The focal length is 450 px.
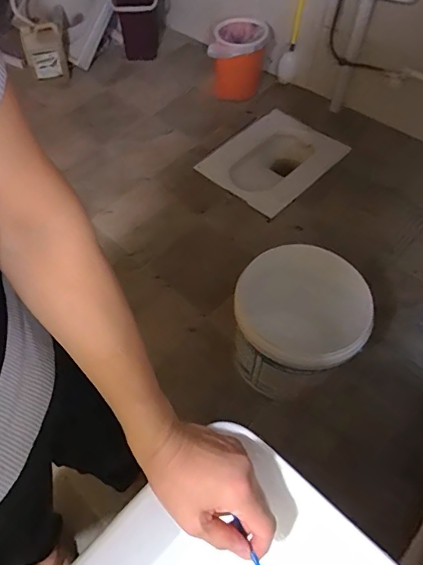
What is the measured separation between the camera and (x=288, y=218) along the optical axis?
1641mm

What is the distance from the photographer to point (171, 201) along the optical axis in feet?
5.952

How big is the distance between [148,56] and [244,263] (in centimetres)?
127.3

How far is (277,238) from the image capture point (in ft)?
5.410

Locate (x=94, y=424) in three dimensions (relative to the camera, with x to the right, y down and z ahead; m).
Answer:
(-0.275, 0.328, 1.048)

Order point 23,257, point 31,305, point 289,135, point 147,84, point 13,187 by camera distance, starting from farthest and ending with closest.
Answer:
point 147,84 → point 289,135 → point 31,305 → point 23,257 → point 13,187

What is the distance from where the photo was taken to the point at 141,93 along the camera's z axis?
7.029 feet

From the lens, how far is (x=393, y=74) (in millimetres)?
1683

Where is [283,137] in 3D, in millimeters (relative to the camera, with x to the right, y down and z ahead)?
(307, -629, 1980)

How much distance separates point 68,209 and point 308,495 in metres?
0.321

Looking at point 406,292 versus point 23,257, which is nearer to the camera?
point 23,257

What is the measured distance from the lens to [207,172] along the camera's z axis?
1.799m

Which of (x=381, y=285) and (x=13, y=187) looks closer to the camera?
(x=13, y=187)

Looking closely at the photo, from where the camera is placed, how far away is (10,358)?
357 millimetres

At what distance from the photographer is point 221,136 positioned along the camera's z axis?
6.551ft

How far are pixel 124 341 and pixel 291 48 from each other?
1.926m

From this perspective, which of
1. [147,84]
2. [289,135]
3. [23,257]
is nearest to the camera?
[23,257]

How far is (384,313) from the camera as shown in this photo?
4.986ft

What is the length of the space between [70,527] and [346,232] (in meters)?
1.209

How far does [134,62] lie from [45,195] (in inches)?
86.62

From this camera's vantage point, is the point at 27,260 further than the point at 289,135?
No

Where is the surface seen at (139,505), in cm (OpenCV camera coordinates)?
(-6.5, 19.7, 41.0)

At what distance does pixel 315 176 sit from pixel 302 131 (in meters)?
0.245
